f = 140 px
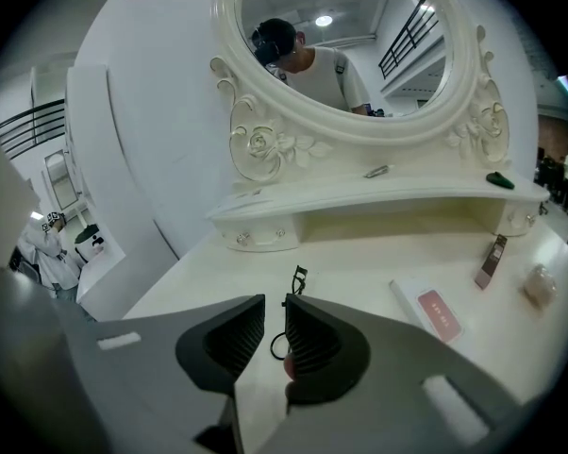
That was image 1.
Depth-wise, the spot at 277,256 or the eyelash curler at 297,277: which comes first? The eyelash curler at 297,277
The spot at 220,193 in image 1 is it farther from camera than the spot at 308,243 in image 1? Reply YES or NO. YES
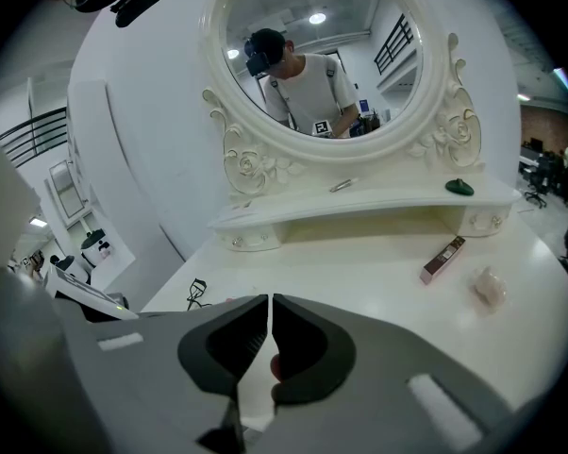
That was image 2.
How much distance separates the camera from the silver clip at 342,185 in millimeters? About 288 mm
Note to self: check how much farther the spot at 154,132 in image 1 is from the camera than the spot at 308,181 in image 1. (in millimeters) About 66 mm
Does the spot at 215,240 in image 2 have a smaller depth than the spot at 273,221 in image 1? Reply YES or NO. NO
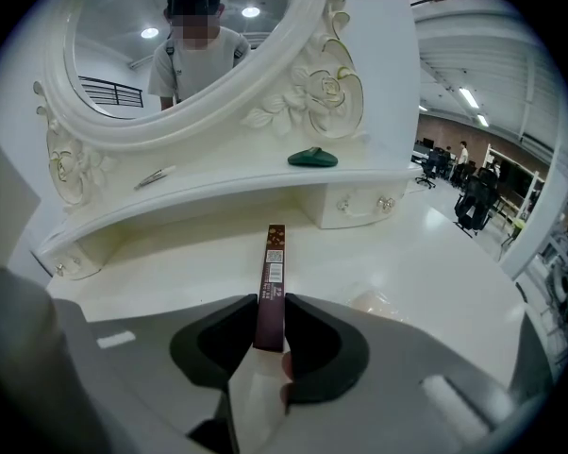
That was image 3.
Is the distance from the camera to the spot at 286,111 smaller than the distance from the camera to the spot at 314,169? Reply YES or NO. NO
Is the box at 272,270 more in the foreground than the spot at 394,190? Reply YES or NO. YES
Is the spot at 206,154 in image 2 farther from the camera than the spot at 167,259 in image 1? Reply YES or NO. NO
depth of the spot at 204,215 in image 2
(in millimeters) About 551 mm
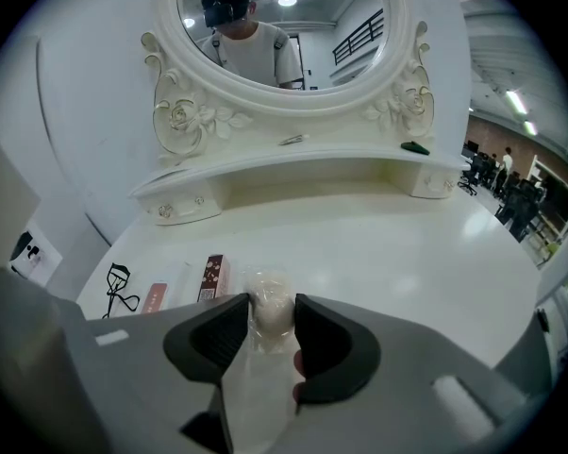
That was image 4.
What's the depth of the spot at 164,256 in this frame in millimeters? About 176 mm
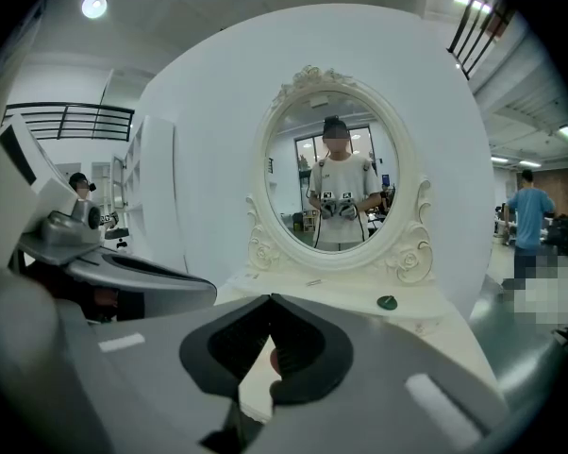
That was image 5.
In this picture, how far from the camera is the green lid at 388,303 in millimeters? About 304 mm
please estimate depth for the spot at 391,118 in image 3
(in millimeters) About 239 mm
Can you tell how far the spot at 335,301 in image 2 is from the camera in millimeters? About 186 mm
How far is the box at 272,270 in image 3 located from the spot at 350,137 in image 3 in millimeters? About 269 mm
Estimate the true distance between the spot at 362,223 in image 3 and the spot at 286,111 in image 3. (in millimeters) About 205 mm
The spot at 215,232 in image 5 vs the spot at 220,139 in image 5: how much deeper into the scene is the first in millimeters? About 130 mm
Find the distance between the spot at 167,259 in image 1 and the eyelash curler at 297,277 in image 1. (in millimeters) About 914 mm
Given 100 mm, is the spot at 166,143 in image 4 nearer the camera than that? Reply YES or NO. NO
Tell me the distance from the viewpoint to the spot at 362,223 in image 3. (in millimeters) About 197 mm
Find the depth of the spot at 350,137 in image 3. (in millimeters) About 229 mm
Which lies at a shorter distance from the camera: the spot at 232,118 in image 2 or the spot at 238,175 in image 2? The spot at 232,118 in image 2
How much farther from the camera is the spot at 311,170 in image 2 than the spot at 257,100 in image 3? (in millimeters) 149 mm
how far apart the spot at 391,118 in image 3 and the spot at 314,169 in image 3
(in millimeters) About 309 mm
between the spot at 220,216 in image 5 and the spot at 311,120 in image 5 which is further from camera The spot at 220,216 in image 5
